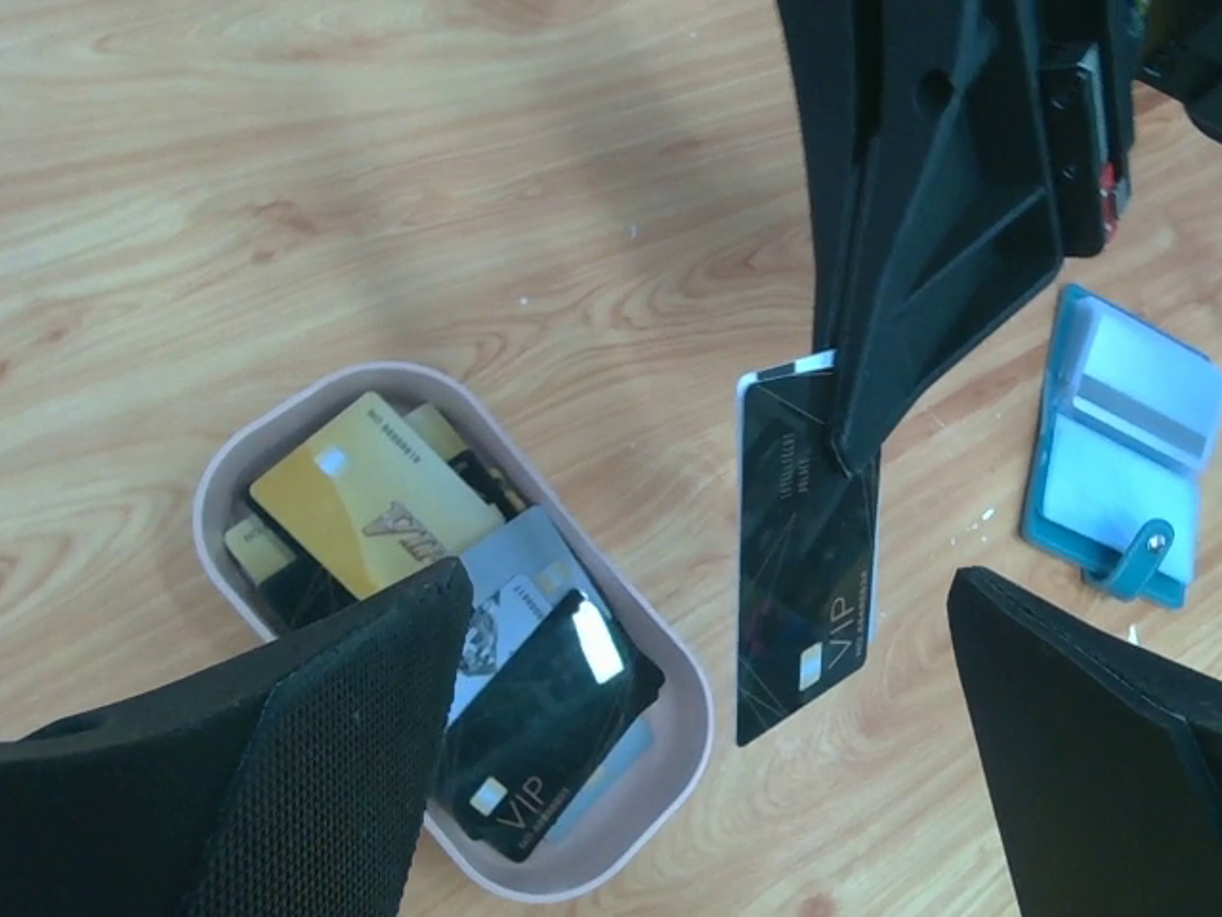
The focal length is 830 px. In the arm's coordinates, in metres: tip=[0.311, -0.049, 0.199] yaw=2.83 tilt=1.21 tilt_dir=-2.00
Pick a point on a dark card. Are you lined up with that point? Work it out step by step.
Dark card: at (806, 501)
Going straight down, the gripper lands at: (567, 655)
Gap right in the picture ≈ 0.031 m
Gap up in the picture ≈ 0.022 m
Picture right, in the arm's axes = (cos(yaw), sin(yaw)) = (cos(2.83), sin(2.83)) = (-0.952, 0.307)
Picture up, in the arm's axes = (-sin(yaw), cos(yaw)) = (-0.307, -0.952)
Move = gap right × picture right + gap up × picture up = 0.031 × (-0.952, 0.307) + 0.022 × (-0.307, -0.952) = (-0.036, -0.011) m
Target = tip + move = (0.311, -0.049) + (-0.036, -0.011) = (0.275, -0.060) m
Distance to move = √((-0.036)² + (-0.011)²) = 0.038 m
Lined up (within 0.02 m)? 0.038 ≥ 0.02, so no
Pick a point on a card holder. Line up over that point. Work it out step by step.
Card holder: at (1138, 392)
Going straight down, the gripper lands at: (567, 655)
Gap right in the picture ≈ 0.292 m
Gap up in the picture ≈ 0.151 m
Picture right, in the arm's axes = (cos(yaw), sin(yaw)) = (cos(2.83), sin(2.83)) = (-0.952, 0.307)
Picture up, in the arm's axes = (-sin(yaw), cos(yaw)) = (-0.307, -0.952)
Move = gap right × picture right + gap up × picture up = 0.292 × (-0.952, 0.307) + 0.151 × (-0.307, -0.952) = (-0.324, -0.054) m
Target = tip + move = (0.311, -0.049) + (-0.324, -0.054) = (-0.013, -0.103) m
Distance to move = √((-0.324)² + (-0.054)²) = 0.328 m
Lined up before moving (within 0.02 m)? 0.328 ≥ 0.02, so no
